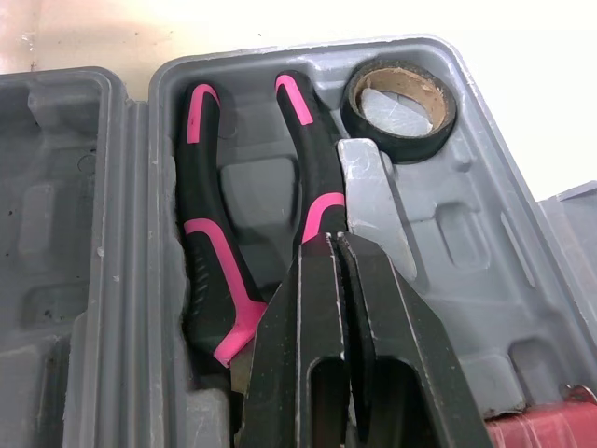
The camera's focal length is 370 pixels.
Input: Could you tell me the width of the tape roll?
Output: 40 mm or so.
